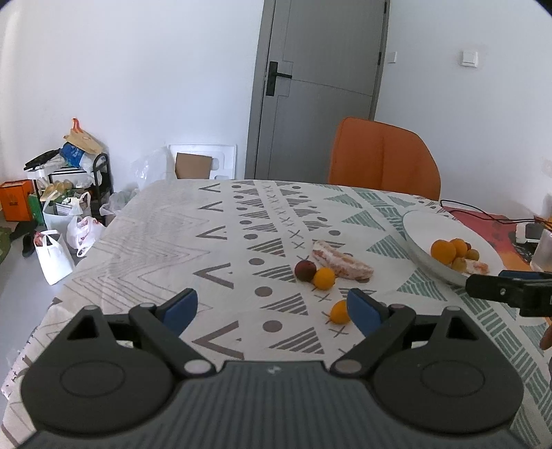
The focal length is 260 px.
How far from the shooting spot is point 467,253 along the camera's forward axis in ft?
1.152

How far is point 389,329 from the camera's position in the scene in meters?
0.077

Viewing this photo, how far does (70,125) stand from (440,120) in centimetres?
233.7

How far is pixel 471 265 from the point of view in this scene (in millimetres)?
317

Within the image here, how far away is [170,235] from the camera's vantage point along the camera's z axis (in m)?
0.335

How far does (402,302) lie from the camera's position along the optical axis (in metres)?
0.271

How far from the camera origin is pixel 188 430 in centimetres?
3.7

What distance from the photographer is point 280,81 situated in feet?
4.765

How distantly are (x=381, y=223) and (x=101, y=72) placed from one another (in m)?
1.852

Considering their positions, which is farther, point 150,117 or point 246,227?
point 150,117

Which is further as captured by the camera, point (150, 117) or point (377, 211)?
point (150, 117)

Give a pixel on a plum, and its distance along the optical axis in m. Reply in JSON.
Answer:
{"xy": [305, 270], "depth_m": 0.285}

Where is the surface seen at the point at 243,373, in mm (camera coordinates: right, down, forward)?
(-8, 35, 56)

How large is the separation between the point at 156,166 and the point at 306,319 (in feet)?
4.880

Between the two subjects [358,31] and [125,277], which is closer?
[125,277]

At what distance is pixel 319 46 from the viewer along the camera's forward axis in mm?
1352

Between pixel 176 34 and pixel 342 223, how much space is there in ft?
5.289

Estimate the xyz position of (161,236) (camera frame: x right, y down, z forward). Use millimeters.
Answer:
(-154, 7, 328)
